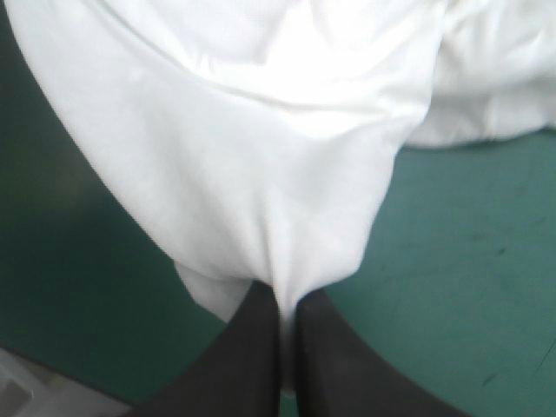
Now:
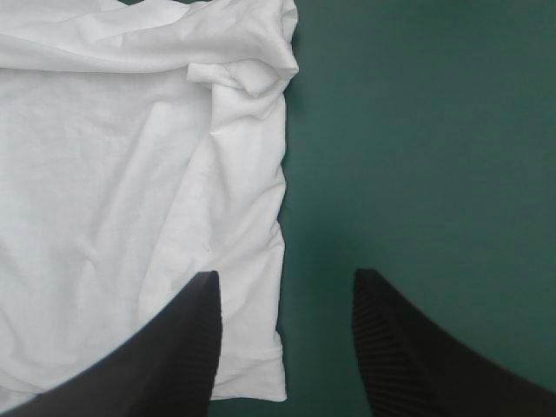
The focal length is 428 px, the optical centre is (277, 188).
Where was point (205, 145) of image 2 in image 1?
out of view
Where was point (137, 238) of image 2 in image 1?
out of view
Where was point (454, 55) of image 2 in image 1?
out of view
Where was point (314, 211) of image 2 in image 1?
out of view
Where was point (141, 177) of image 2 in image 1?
out of view
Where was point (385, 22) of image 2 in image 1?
out of view
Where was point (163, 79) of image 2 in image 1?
out of view
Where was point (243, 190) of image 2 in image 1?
out of view
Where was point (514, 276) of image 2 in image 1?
out of view
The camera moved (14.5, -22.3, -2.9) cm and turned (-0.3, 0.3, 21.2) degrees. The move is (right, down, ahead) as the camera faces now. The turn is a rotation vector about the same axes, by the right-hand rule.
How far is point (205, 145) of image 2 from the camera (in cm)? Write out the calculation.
In image 1: out of view, so can't triangulate
Depth by eye ≈ 33.5 cm
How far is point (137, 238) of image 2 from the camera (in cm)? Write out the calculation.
In image 1: out of view, so can't triangulate
Depth by eye ≈ 33.6 cm
